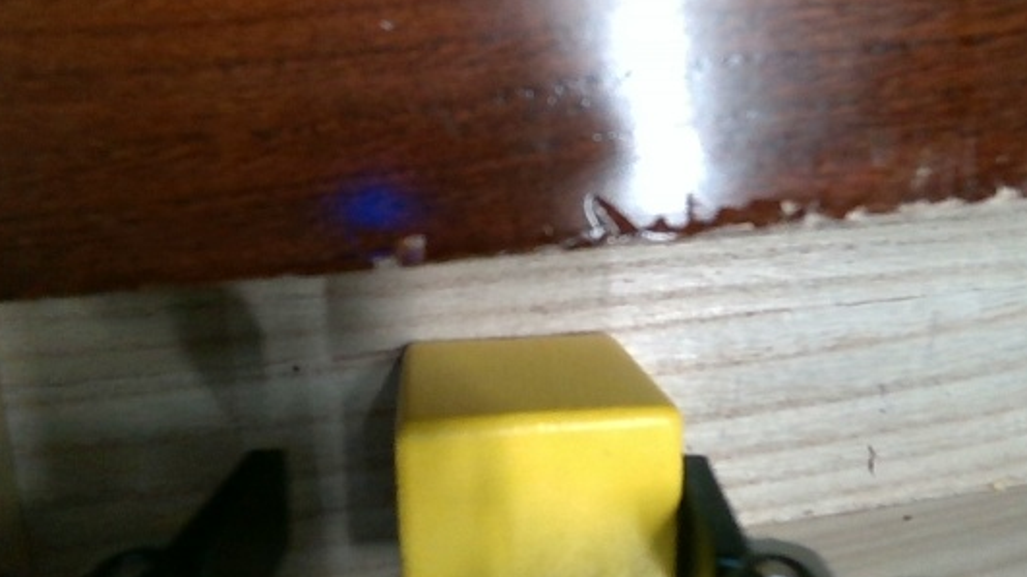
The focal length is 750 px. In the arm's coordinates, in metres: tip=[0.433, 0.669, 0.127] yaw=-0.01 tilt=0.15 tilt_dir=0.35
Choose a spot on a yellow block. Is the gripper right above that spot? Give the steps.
Yellow block: pixel (530, 506)
Spot straight below the gripper: (485, 481)
Gap right in the picture ≈ 0.005 m
Gap up in the picture ≈ 0.011 m (measured in the arm's xy plane; from this camera angle, the point appears below the landing spot)
Picture right, in the arm's axes = (cos(yaw), sin(yaw)) = (cos(-0.01), sin(-0.01)) = (1.000, -0.010)
Picture up, in the arm's axes = (-sin(yaw), cos(yaw)) = (0.010, 1.000)
Move = gap right × picture right + gap up × picture up = 0.005 × (1.000, -0.010) + 0.011 × (0.010, 1.000) = (0.005, 0.011) m
Goal = tip + move = (0.433, 0.669) + (0.005, 0.011) = (0.438, 0.680) m
Distance to move = √(0.005² + 0.011²) = 0.012 m
Lined up (within 0.02 m)? 0.012 < 0.02, so yes
